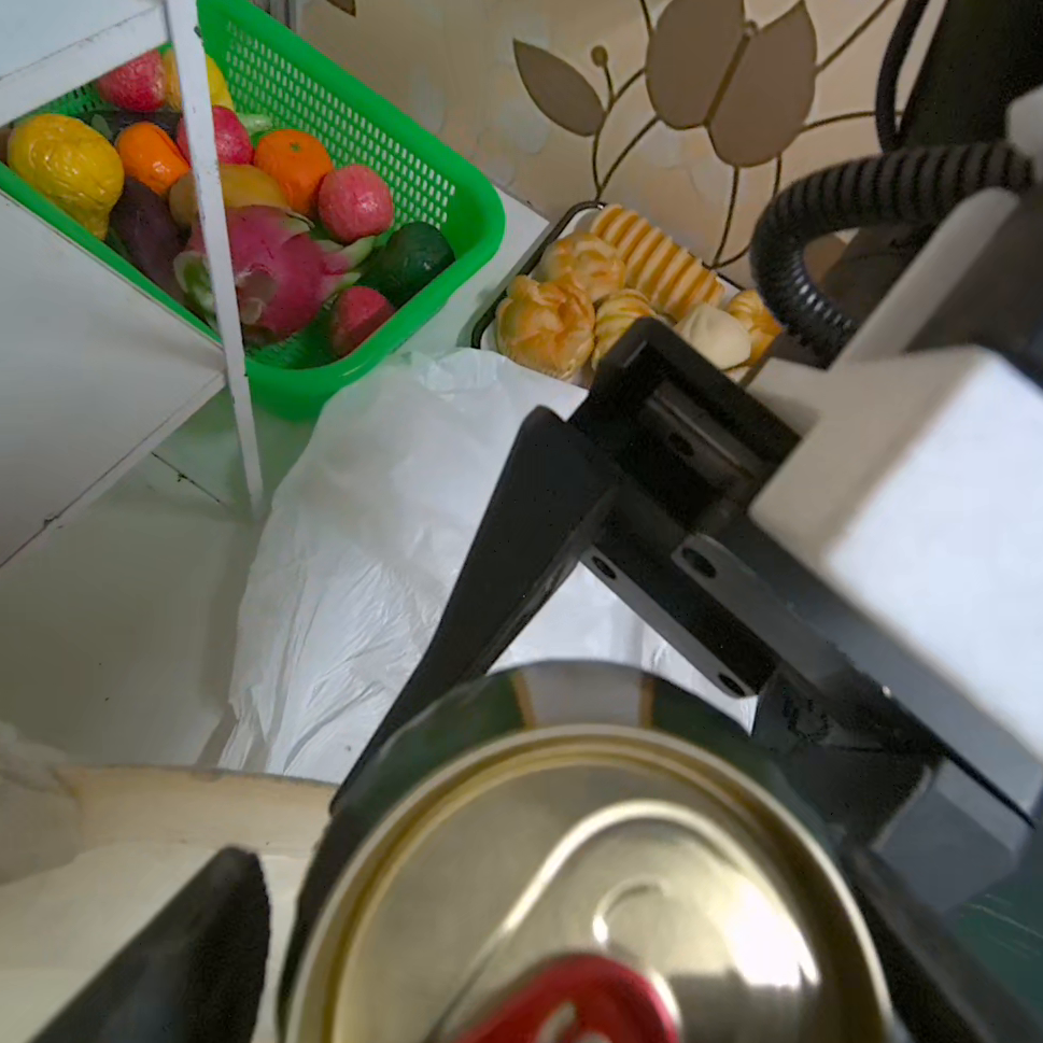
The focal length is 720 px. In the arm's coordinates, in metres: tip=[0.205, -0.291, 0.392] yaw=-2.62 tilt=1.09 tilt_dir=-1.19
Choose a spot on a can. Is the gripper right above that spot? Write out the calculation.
Can: at (591, 930)
Where the gripper would land: (542, 897)
Offset right in the image: about -0.002 m
Offset up in the image: about -0.006 m
Image right, in the arm's axes = (cos(yaw), sin(yaw)) = (cos(-2.62), sin(-2.62)) = (-0.867, -0.498)
Image up, in the arm's axes = (-sin(yaw), cos(yaw)) = (0.498, -0.867)
Move = offset right * image right + offset up * image up = -0.002 * (-0.867, -0.498) + (-0.006) * (0.498, -0.867) = (-0.001, 0.006) m
Goal = tip + move = (0.205, -0.291) + (-0.001, 0.006) = (0.204, -0.285) m
Length of the move = sqrt((-0.001)^2 + 0.006^2) = 0.006 m
Lined up (within 0.02 m)? 0.006 < 0.02, so yes
